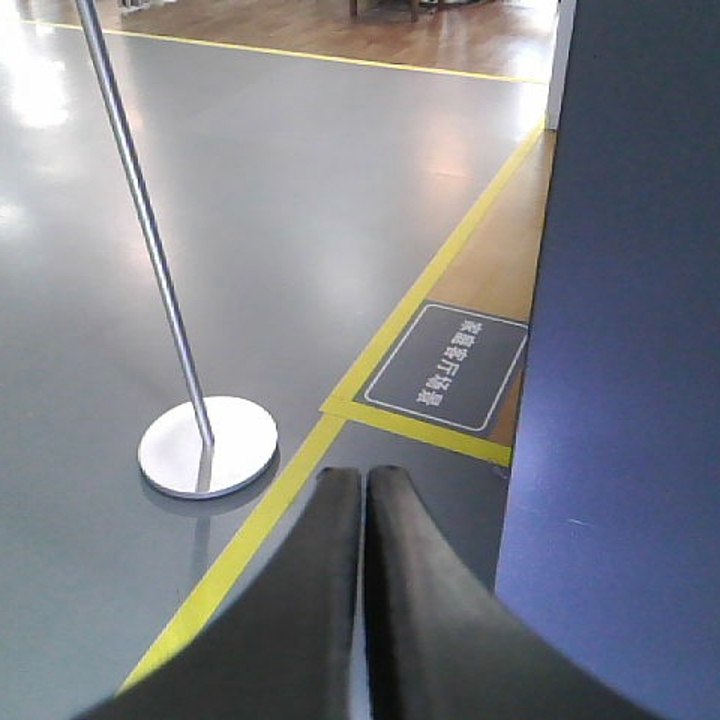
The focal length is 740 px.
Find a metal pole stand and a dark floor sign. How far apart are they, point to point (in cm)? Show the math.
Metal pole stand: at (207, 446), depth ≈ 150.2 cm
Dark floor sign: at (447, 371), depth ≈ 176.4 cm
Offset across the image ≈ 53.3 cm
Depth offset = 176.4 − 150.2 = 26.2 cm
Straight-line distance = √(offset across the image² + depth offset²) = √(53.3² + 26.2²) = 59.4 cm
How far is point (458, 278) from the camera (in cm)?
212.0
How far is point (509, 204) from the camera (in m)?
2.51
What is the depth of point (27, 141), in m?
3.10
